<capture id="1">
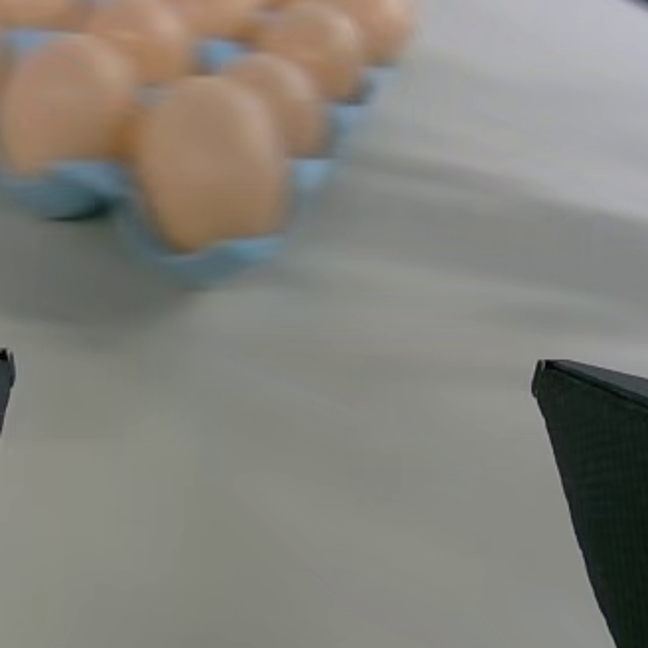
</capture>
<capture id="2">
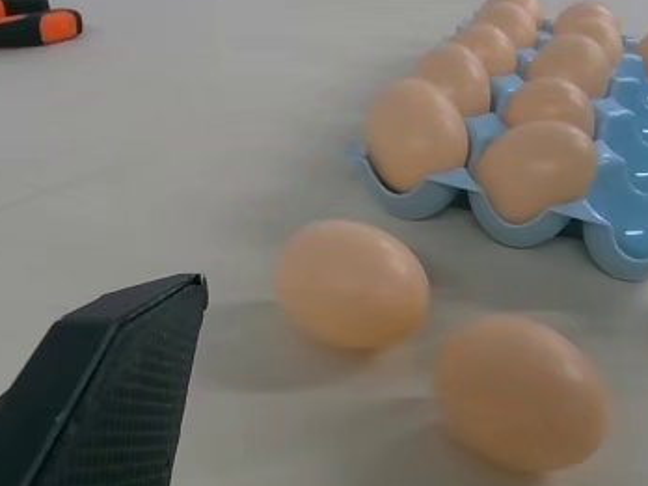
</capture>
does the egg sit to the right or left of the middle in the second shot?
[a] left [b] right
[b]
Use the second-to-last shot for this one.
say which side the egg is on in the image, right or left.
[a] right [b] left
[b]
